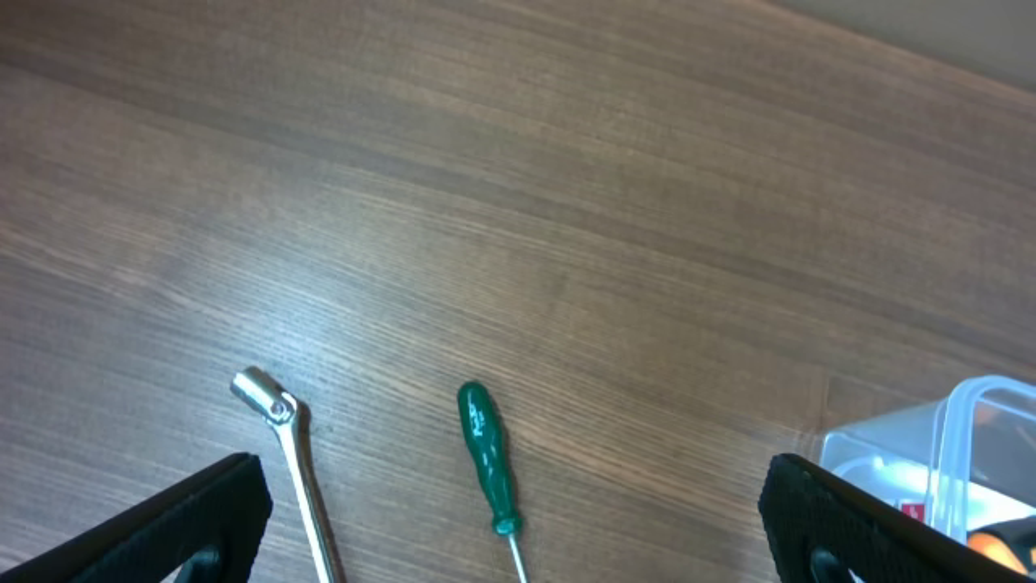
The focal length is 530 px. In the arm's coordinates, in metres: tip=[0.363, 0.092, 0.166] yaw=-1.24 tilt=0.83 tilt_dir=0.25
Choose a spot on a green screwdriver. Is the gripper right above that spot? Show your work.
Green screwdriver: at (479, 421)
Where the gripper would land: (485, 490)
Error right in the picture ≈ -0.004 m
Error up in the picture ≈ 0.032 m
Picture right, in the arm's axes = (cos(yaw), sin(yaw)) = (cos(-1.24), sin(-1.24)) = (0.325, -0.946)
Picture up, in the arm's axes = (-sin(yaw), cos(yaw)) = (0.946, 0.325)
Move = error right × picture right + error up × picture up = -0.004 × (0.325, -0.946) + 0.032 × (0.946, 0.325) = (0.029, 0.014) m
Goal = tip + move = (0.363, 0.092) + (0.029, 0.014) = (0.392, 0.106) m
Length of the move = √(0.029² + 0.014²) = 0.032 m
Lined up (within 0.02 m)? 0.032 ≥ 0.02, so no
